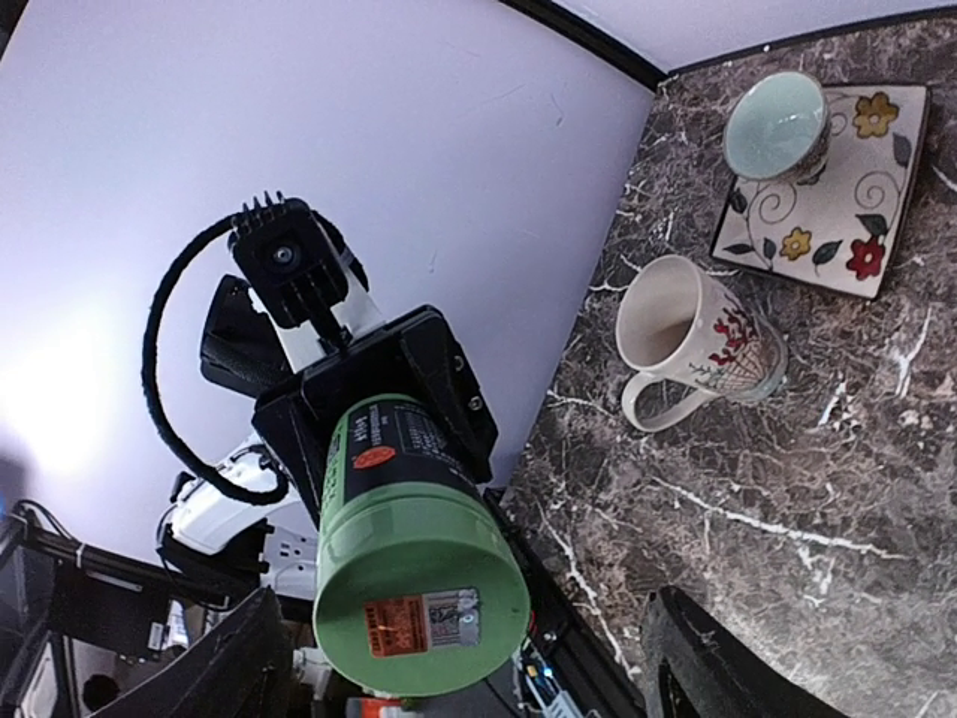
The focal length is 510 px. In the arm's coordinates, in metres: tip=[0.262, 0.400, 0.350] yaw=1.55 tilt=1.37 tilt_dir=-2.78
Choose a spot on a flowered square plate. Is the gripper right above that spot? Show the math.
Flowered square plate: pixel (826, 231)
Where the gripper would land: (919, 596)
Error right in the picture ≈ 0.062 m (as if seen from straight overhead; perspective puts the point's pixel left of the landing spot)
Error up in the picture ≈ 0.297 m
Picture right, in the arm's axes = (cos(yaw), sin(yaw)) = (cos(1.55), sin(1.55)) = (0.021, 1.000)
Picture up, in the arm's axes = (-sin(yaw), cos(yaw)) = (-1.000, 0.021)
Move = error right × picture right + error up × picture up = 0.062 × (0.021, 1.000) + 0.297 × (-1.000, 0.021) = (-0.296, 0.068) m
Target = tip + move = (0.262, 0.400) + (-0.296, 0.068) = (-0.034, 0.468) m
Length of the move = √((-0.296)² + 0.068²) = 0.304 m
Lined up (within 0.02 m)? 0.304 ≥ 0.02, so no
